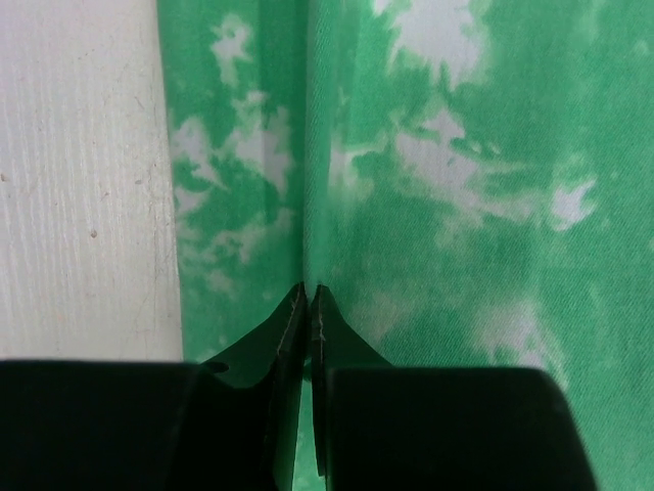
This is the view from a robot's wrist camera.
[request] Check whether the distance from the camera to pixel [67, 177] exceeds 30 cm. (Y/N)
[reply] N
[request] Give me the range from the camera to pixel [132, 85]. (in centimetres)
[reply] Looks like 14.2 cm.
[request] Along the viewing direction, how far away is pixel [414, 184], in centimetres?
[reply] Roughly 14.2 cm from the viewpoint.
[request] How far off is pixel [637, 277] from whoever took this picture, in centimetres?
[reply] Roughly 14.7 cm from the viewpoint.
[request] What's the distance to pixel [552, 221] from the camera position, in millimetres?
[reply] 143 mm from the camera.
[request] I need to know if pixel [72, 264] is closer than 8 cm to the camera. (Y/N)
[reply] N
